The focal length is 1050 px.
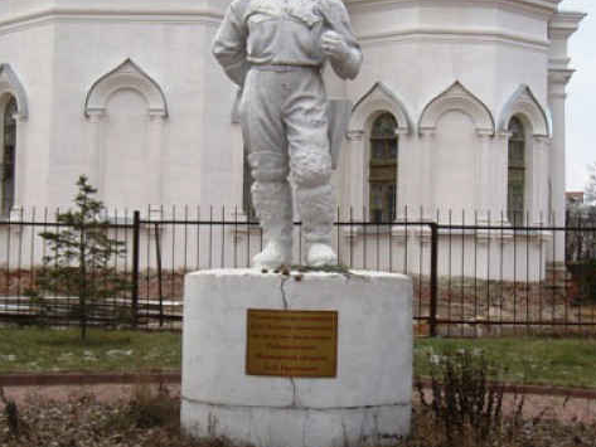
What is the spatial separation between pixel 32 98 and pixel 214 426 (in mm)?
16356

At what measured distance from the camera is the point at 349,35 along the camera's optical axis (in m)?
8.55

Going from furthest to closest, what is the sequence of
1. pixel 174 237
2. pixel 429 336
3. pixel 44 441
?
pixel 174 237, pixel 429 336, pixel 44 441

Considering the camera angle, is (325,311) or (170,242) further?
(170,242)

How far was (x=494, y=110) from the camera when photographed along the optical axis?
23463 millimetres

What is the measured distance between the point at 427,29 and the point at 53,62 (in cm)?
825

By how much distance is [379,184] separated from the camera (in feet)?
79.0

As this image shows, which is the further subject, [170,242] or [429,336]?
[170,242]

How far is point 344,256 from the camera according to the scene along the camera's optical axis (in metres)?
24.1

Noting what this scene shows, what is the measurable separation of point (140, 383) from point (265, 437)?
2.21 meters

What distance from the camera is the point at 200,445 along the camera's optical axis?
741 centimetres

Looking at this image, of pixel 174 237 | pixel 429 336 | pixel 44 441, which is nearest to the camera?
pixel 44 441

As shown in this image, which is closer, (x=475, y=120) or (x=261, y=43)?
(x=261, y=43)

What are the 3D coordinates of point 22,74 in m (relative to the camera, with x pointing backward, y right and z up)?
(-22.88, -6.02, 3.24)

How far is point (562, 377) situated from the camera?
1282 cm

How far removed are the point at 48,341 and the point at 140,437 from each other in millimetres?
8006

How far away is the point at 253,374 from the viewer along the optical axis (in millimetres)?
7572

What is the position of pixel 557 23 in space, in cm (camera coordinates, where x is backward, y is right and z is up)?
(-2807, 688, 531)

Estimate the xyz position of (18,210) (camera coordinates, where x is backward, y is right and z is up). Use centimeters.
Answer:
(-2235, -596, 27)

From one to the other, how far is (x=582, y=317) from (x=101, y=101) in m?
10.9

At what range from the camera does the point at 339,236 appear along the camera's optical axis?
23626 mm

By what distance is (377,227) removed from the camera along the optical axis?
23469 millimetres

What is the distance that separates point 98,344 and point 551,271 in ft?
44.3
